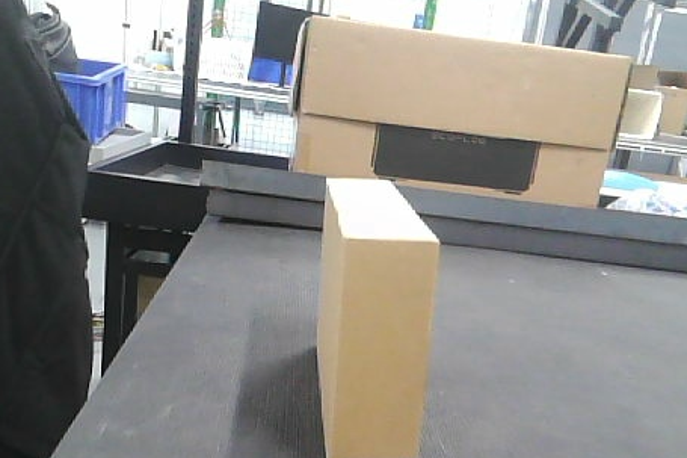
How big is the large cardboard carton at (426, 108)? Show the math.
Real size ≈ 45.0 cm
Opposite edges: (293, 91), (615, 134)
Size in pixels = √((615 - 293)² + (134 - 91)²) = 325 px
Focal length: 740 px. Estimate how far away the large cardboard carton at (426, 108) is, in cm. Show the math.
Distance = focal length × real size / size in pixels = 740 × 45.0 / 325 = 102.5 cm
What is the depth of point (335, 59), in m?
0.97
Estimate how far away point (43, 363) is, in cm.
94.8
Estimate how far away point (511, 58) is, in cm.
98.9
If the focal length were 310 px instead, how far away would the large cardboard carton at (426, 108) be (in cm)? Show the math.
Distance = focal length × real size / size in pixels = 310 × 45.0 / 325 = 42.9 cm
